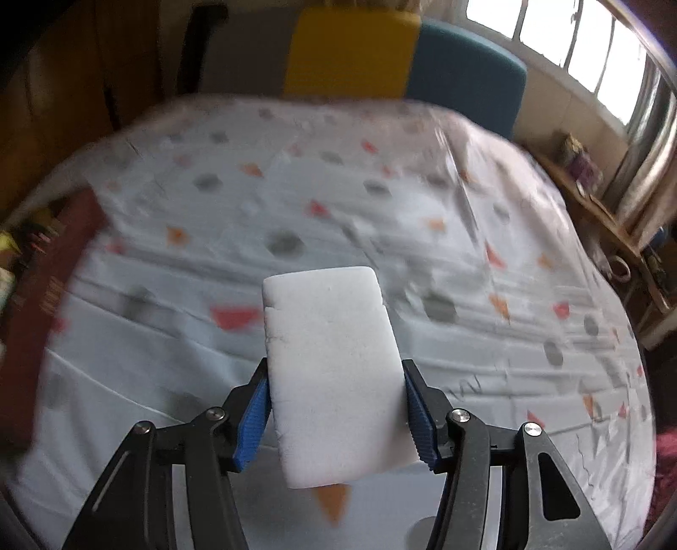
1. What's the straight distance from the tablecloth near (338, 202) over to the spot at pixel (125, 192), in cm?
Somewhere around 28.5 centimetres.
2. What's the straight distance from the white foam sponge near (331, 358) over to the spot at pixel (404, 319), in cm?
Somewhere around 10.2 centimetres.
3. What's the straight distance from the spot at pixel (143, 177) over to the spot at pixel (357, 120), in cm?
Somewhere around 41.9 centimetres.
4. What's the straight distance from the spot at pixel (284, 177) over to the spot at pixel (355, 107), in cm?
Somewhere around 44.1 centimetres.
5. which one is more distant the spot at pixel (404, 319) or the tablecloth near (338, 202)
That would be the tablecloth near (338, 202).
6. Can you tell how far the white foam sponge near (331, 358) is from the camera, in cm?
Looks like 10.4 centimetres.
